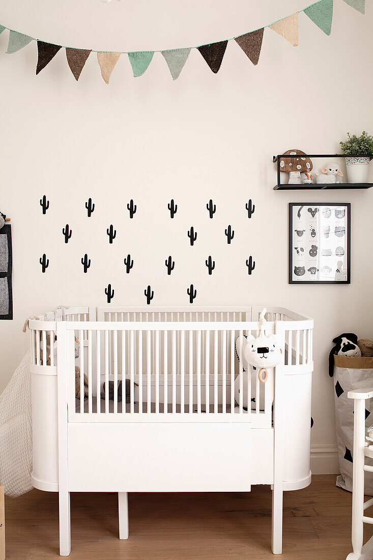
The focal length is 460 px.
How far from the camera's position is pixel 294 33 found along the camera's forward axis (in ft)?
7.07

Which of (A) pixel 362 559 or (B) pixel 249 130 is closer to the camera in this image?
(A) pixel 362 559

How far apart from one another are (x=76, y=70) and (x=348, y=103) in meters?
1.46

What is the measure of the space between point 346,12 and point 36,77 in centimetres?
171

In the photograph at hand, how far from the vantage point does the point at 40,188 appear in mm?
2510

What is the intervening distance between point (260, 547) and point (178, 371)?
949 millimetres

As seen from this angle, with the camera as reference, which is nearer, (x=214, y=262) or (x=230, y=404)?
(x=230, y=404)

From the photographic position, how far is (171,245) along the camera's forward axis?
8.30ft

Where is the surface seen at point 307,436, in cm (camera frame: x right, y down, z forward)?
(47, 60, 177)

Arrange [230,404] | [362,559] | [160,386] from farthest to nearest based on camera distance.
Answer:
[160,386] → [230,404] → [362,559]

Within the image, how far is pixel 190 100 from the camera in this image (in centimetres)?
250

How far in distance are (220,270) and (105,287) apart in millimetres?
637

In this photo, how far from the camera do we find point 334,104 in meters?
2.51

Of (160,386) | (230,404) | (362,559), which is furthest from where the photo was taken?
(160,386)

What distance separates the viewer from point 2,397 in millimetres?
2115

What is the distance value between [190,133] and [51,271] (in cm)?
107

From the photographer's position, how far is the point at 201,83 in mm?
2492

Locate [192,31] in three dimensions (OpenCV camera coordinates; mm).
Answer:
(33, -1341, 2480)

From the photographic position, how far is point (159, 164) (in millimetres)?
2510

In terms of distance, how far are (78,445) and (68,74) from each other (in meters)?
1.91

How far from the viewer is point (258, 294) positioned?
2539 millimetres

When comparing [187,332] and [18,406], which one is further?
[187,332]

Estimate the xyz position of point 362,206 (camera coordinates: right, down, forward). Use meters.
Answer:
(0.97, -0.40, 2.53)
